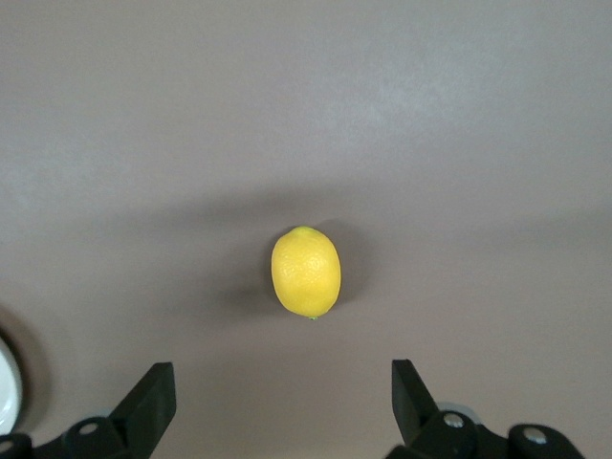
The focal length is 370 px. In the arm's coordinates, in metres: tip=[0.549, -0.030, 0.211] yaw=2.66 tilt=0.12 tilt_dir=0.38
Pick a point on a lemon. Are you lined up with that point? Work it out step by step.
Lemon: at (307, 276)
Going straight down, the gripper lands at: (309, 258)
Gap right in the picture ≈ -0.001 m
Gap up in the picture ≈ -0.016 m
Picture right, in the arm's axes = (cos(yaw), sin(yaw)) = (cos(2.66), sin(2.66)) = (-0.886, 0.463)
Picture up, in the arm's axes = (-sin(yaw), cos(yaw)) = (-0.463, -0.886)
Move = gap right × picture right + gap up × picture up = -0.001 × (-0.886, 0.463) + (-0.016) × (-0.463, -0.886) = (0.008, 0.014) m
Target = tip + move = (0.549, -0.030) + (0.008, 0.014) = (0.557, -0.016) m
Distance to move = √(0.008² + 0.014²) = 0.016 m
Lined up (within 0.02 m)? 0.016 < 0.02, so yes
